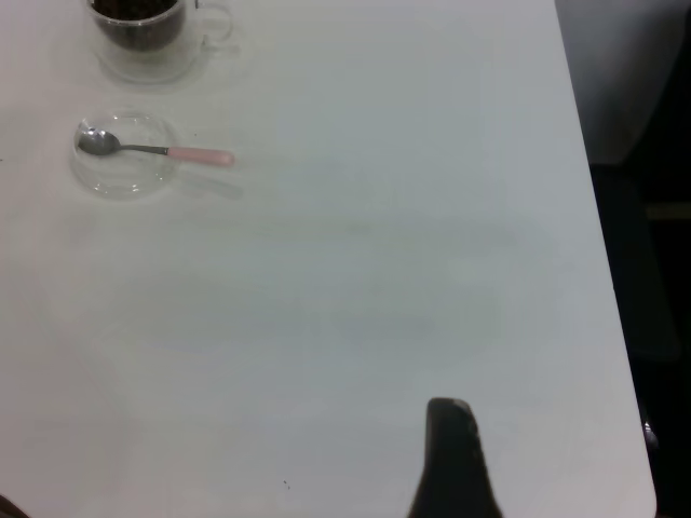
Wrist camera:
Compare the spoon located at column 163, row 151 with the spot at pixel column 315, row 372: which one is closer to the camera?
Looks like the spot at pixel column 315, row 372.
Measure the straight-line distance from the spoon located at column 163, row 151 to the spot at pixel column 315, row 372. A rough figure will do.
Estimated: 234 millimeters.
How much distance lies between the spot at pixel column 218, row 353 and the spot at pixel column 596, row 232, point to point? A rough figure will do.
The distance is about 319 millimeters.
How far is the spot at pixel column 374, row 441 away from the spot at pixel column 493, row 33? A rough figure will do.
417 millimeters or so.
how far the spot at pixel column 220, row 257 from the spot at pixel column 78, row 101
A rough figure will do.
Approximately 201 millimeters.
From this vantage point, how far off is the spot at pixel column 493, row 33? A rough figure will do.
About 646 millimeters from the camera.
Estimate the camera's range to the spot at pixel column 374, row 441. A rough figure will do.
I'd say 453 millimeters.
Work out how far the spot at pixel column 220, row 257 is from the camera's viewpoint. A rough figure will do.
It's 515 millimeters away.
